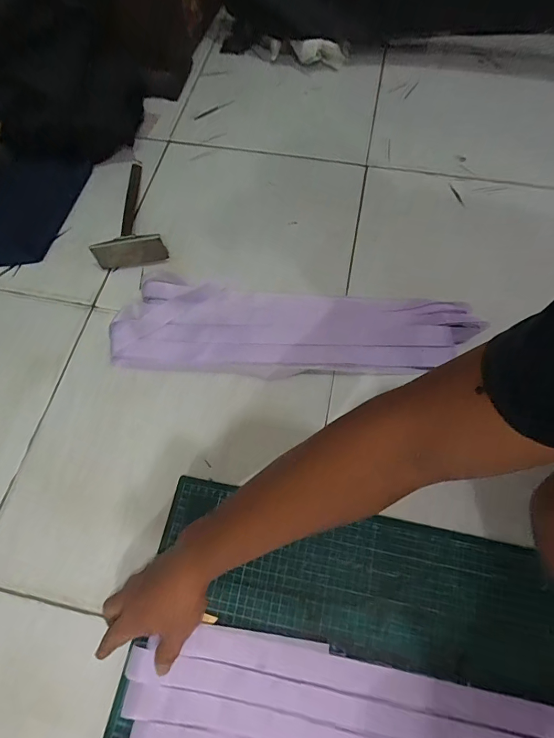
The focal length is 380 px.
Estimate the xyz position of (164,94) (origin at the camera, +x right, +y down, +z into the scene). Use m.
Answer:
(-0.235, -0.574, 0.795)

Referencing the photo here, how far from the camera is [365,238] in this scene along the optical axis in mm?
853

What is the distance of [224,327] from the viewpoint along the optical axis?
0.585 meters

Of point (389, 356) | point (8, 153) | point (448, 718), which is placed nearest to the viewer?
point (448, 718)

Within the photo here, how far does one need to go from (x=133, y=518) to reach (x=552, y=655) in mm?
503

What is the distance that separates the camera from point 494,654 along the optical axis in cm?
42.0

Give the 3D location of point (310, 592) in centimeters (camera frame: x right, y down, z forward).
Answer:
(4.0, 26.6, 45.3)

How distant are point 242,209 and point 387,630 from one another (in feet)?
2.503

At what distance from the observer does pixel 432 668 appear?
0.416m

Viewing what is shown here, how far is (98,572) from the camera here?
462mm

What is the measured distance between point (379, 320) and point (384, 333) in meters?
0.023

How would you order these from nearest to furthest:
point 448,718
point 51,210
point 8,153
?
1. point 448,718
2. point 8,153
3. point 51,210

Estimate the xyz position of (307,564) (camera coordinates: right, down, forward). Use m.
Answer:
(0.037, 0.239, 0.463)

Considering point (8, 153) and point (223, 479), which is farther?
point (8, 153)

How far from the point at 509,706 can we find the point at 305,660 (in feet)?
0.706

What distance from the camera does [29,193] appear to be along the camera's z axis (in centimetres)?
67.0

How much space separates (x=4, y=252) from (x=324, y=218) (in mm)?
578

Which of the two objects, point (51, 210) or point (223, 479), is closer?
point (223, 479)

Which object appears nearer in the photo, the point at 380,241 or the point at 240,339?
the point at 240,339

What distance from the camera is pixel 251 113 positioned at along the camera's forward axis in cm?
101.8

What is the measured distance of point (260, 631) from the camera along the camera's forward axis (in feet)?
1.420

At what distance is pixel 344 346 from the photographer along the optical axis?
569mm

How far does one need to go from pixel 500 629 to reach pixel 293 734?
25.3 cm
